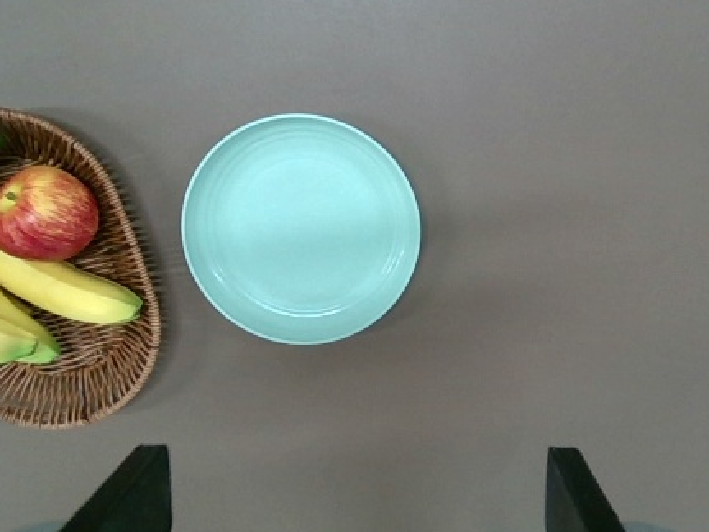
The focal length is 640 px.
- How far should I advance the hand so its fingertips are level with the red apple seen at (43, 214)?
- Approximately 30.8 cm.
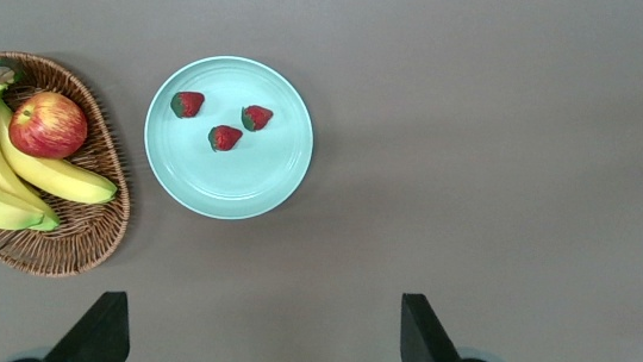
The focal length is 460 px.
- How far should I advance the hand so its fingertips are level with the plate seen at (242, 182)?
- Approximately 41.0 cm.
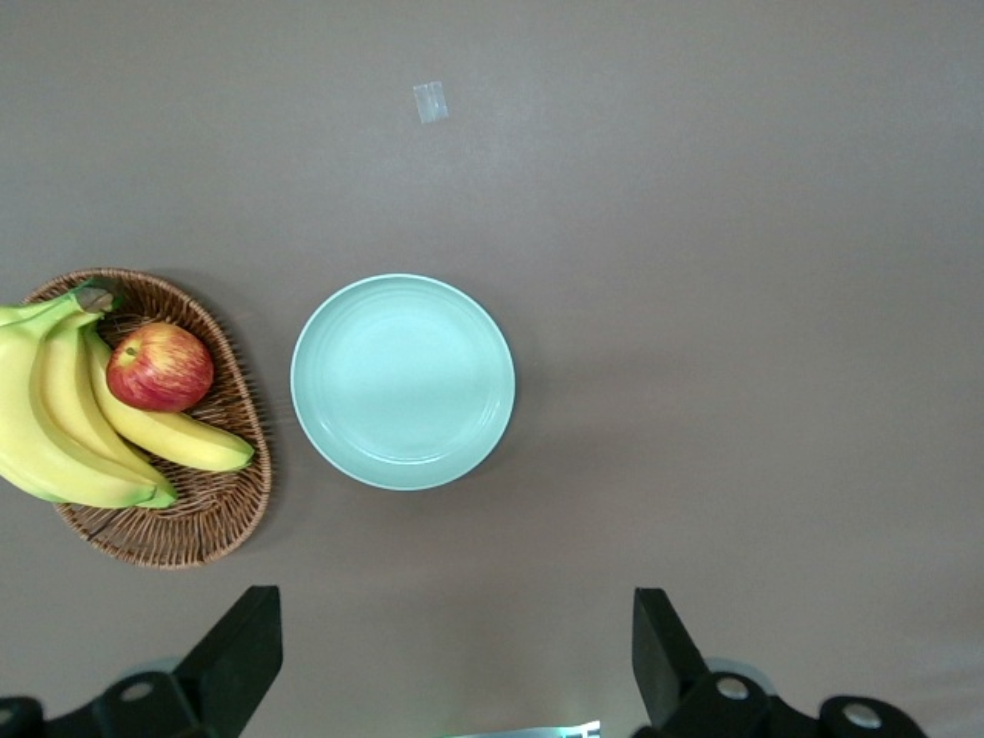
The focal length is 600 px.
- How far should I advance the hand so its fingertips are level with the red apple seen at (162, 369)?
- Approximately 30.8 cm.
